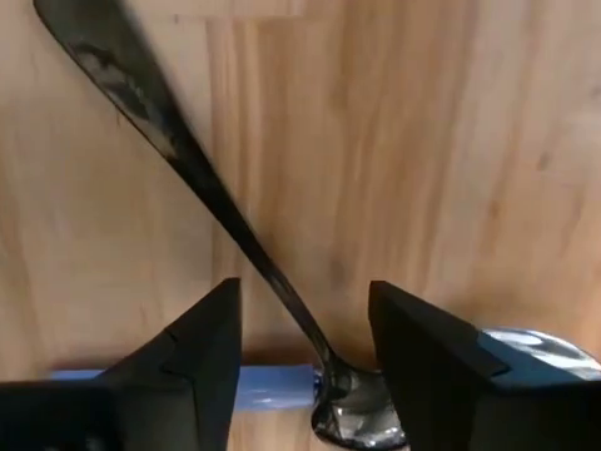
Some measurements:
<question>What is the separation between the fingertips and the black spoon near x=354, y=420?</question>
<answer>Around 45 millimeters to the black spoon near x=354, y=420.</answer>
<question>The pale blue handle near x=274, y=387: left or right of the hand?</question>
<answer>I'd say left.</answer>
